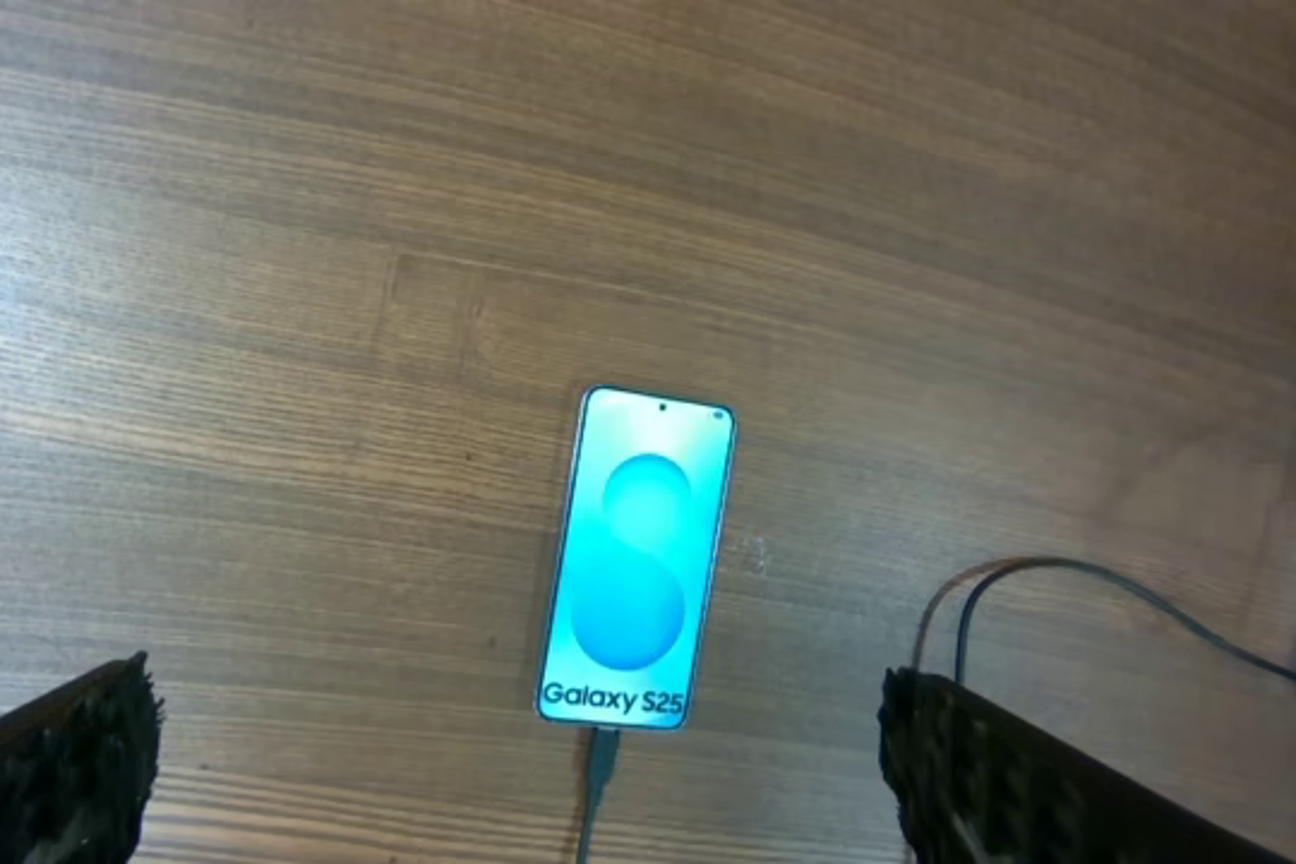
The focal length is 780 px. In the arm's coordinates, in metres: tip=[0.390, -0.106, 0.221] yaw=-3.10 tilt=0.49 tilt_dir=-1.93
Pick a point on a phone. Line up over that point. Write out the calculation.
Phone: pixel (642, 558)
Where the gripper would land: (419, 507)
Offset right in the picture ≈ 0.096 m
Offset up in the picture ≈ -0.023 m
Picture right, in the arm's axes = (cos(yaw), sin(yaw)) = (cos(-3.10), sin(-3.10)) = (-0.999, -0.042)
Picture up, in the arm's axes = (-sin(yaw), cos(yaw)) = (0.042, -0.999)
Move = offset right * picture right + offset up * picture up = 0.096 * (-0.999, -0.042) + (-0.023) * (0.042, -0.999) = (-0.097, 0.019) m
Target = tip + move = (0.390, -0.106) + (-0.097, 0.019) = (0.293, -0.087) m
Distance to move = sqrt((-0.097)^2 + 0.019^2) = 0.099 m
Already lined up (within 0.02 m)? 0.099 >= 0.02, so no
